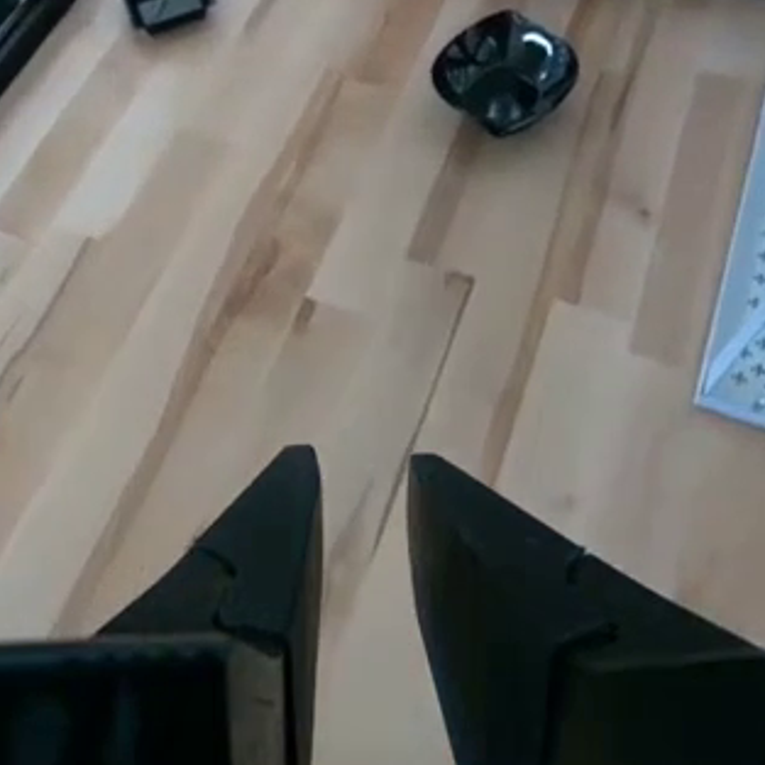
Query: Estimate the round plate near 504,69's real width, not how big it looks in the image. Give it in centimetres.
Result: roughly 7.9 cm
